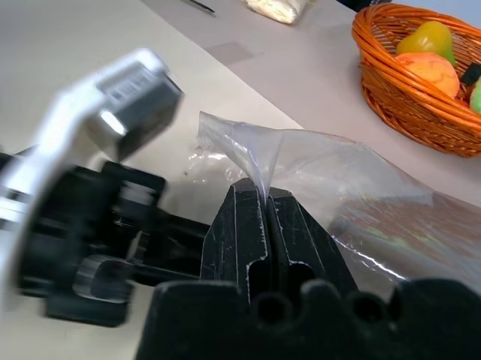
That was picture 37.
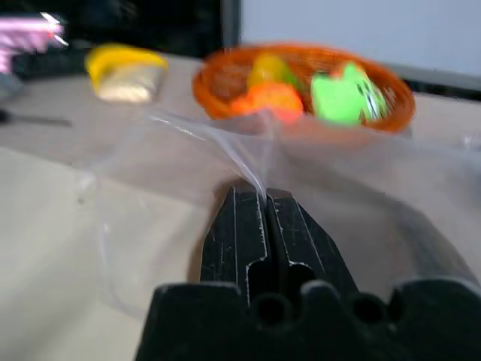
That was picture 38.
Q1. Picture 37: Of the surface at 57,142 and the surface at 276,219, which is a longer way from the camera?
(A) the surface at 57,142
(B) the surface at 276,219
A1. (A)

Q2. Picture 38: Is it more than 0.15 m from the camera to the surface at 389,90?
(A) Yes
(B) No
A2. (A)

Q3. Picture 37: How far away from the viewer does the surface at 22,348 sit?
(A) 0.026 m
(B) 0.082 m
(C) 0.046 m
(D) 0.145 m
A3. (D)

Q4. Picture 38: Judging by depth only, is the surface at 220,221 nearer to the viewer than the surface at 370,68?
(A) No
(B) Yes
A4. (B)

